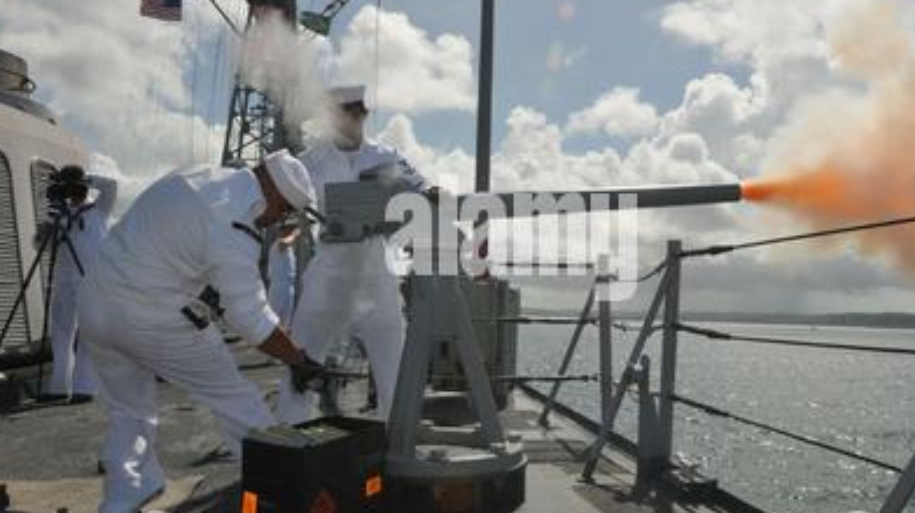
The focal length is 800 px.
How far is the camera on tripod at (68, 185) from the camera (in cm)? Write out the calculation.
Edges: (47, 188), (89, 188)
Actual size ≈ 28.7 cm
Apparent size = 89 − 47 = 42 px
Distance from the camera = focal length × actual size / apparent size = 800 × 28.7 / 42 = 546.7 cm
